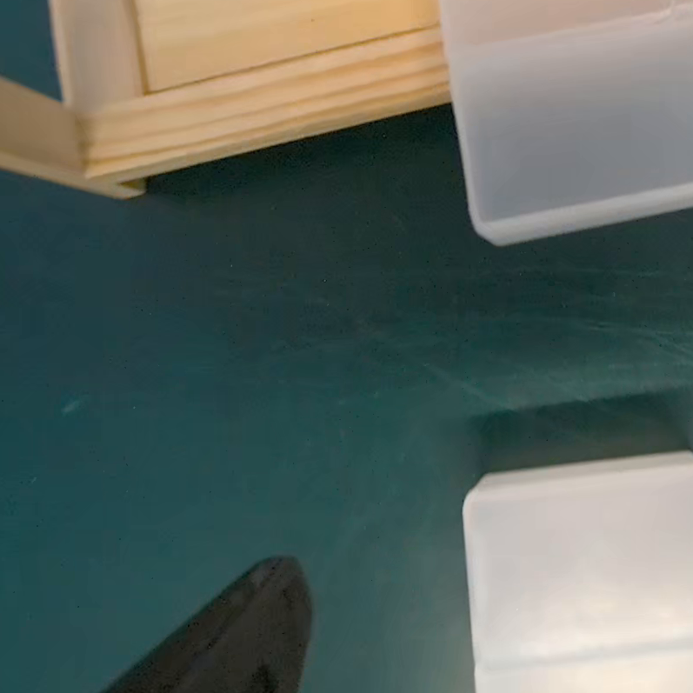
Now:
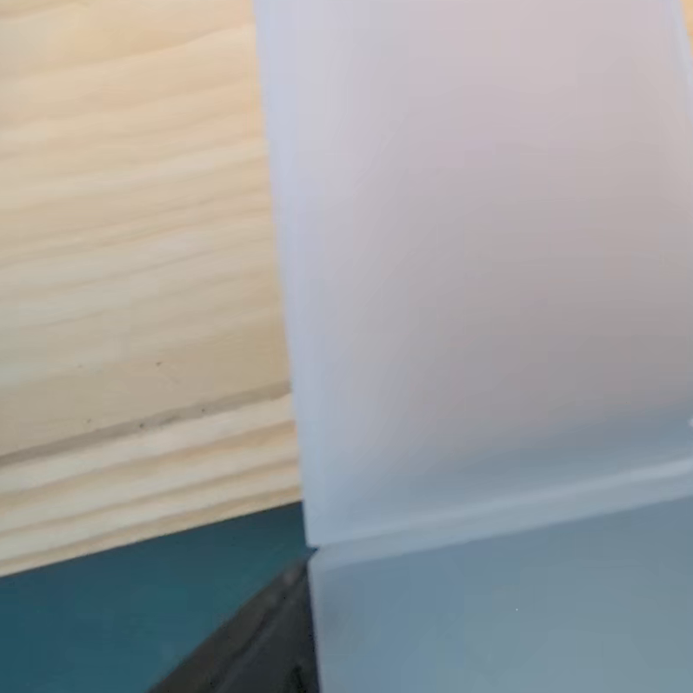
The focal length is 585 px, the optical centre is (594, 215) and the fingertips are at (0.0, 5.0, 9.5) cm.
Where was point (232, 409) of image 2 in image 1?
[366, 44]
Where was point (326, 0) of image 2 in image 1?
out of view
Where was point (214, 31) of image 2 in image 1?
out of view
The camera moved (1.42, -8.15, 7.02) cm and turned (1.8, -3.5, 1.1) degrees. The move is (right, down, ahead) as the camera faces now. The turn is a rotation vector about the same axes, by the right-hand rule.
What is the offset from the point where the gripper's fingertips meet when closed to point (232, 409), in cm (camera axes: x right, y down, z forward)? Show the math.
Same point in image 1: (366, 44)
Lens distortion: small, but non-square pixels can throw off triangulation
Depth by eye ≈ 12.2 cm
Right of the camera ≈ -7.6 cm
Down from the camera ≈ 3.8 cm
Offset = (right, down, depth) − fingertips = (-7.6, 3.8, 12.2) − (0.0, 5.0, 9.5) = (-7.6, -1.2, 2.7) cm
Would the fingertips close on that exact spot? no
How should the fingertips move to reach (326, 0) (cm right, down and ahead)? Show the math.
Same point in image 1: out of view, so can't triangulate
Depth by eye ≈ 10.4 cm
Right of the camera ≈ -4.8 cm
Down from the camera ≈ -3.6 cm
Offset = (right, down, depth) − fingertips = (-4.8, -3.6, 10.4) − (0.0, 5.0, 9.5) = (-4.8, -8.6, 0.9) cm
Would the fingertips close on that exact spot? no
